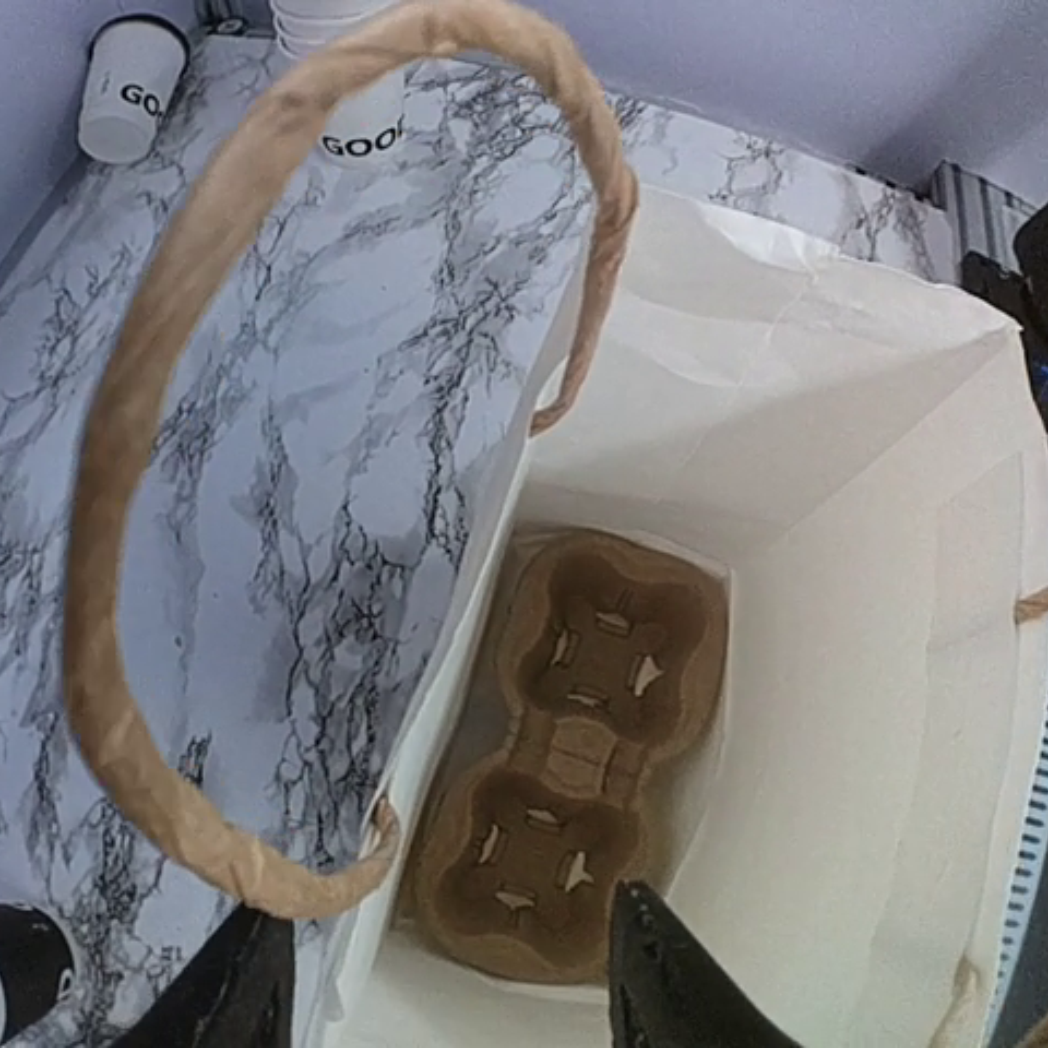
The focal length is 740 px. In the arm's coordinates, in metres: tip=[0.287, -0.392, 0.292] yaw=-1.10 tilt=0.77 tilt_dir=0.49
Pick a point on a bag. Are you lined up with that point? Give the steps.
Bag: pixel (802, 415)
Going straight down, the gripper lands at: (465, 824)
Offset right in the picture ≈ 0.112 m
Offset up in the picture ≈ 0.125 m
Picture right, in the arm's axes = (cos(yaw), sin(yaw)) = (cos(-1.10), sin(-1.10)) = (0.454, -0.891)
Picture up, in the arm's axes = (-sin(yaw), cos(yaw)) = (0.891, 0.454)
Move = offset right × picture right + offset up × picture up = 0.112 × (0.454, -0.891) + 0.125 × (0.891, 0.454) = (0.162, -0.043) m
New position = tip + move = (0.287, -0.392) + (0.162, -0.043) = (0.449, -0.435) m
Distance to move = √(0.162² + (-0.043)²) = 0.168 m
Lined up (within 0.02 m)? 0.168 ≥ 0.02, so no
